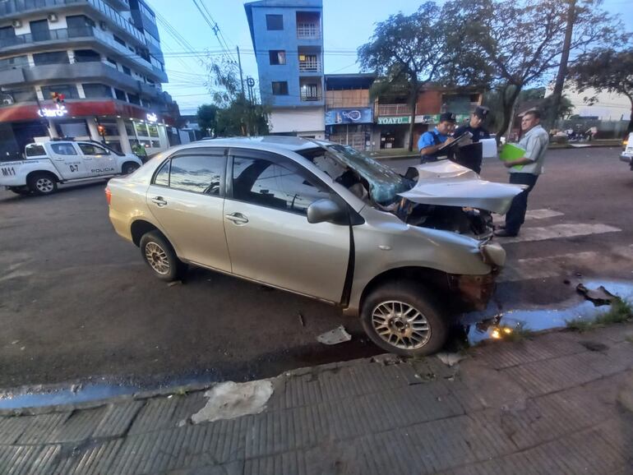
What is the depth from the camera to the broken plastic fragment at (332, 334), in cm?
275.8
